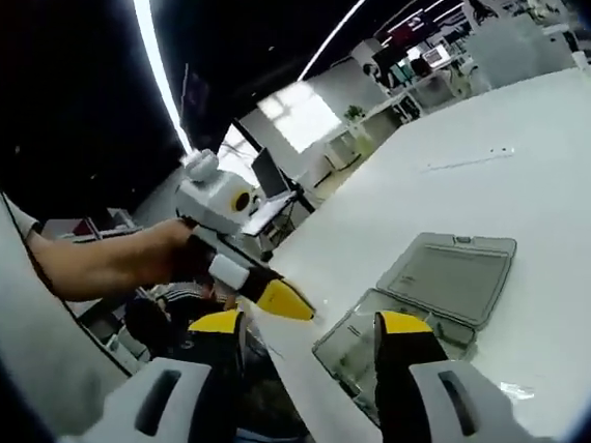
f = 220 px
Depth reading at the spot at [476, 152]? The camera is 36.9 centimeters from the spot at [476, 152].
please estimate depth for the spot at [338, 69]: 470.3 centimeters or so.
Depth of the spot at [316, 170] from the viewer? Looks like 491.1 centimeters.
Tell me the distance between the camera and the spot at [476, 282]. The camera is 17.6 centimeters from the spot at [476, 282].
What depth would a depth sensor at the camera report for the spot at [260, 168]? The camera is 109.2 centimeters from the spot at [260, 168].
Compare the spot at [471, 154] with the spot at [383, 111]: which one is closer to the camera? The spot at [471, 154], I think.
